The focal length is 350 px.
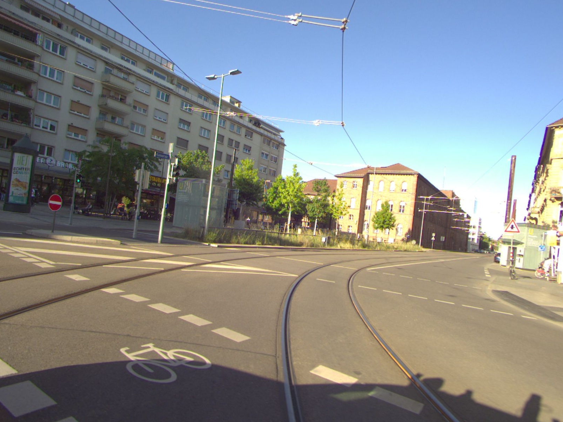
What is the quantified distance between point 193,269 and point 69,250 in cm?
395

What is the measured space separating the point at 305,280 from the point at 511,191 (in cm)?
4187

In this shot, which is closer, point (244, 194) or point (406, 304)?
point (406, 304)

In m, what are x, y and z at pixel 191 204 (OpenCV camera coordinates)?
(-7.81, -0.57, 30.27)

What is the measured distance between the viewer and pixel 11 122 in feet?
123

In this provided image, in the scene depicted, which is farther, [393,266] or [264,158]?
[264,158]

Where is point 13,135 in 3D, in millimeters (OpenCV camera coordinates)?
(-26746, -7210, 35388)

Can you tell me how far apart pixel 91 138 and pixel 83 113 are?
2918 millimetres

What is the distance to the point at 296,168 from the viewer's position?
27.2 meters

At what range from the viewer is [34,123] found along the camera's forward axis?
125 ft

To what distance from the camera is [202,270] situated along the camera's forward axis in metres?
9.93

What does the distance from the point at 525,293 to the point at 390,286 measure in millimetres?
6278

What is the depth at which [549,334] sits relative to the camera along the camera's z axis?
283 inches

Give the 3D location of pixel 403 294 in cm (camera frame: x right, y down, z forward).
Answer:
(353, 234, 994)

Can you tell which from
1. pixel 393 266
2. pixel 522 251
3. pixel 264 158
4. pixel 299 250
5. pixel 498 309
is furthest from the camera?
pixel 264 158

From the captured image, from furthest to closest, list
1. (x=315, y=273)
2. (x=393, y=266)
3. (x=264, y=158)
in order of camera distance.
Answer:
1. (x=264, y=158)
2. (x=393, y=266)
3. (x=315, y=273)

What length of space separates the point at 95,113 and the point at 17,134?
31.0ft

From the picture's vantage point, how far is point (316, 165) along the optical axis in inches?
806

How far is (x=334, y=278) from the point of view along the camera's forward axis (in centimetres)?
1173

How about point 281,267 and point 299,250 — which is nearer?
point 281,267

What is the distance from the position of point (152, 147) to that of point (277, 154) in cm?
3030

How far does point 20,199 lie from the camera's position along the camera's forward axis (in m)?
24.8

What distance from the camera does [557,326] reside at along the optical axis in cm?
821
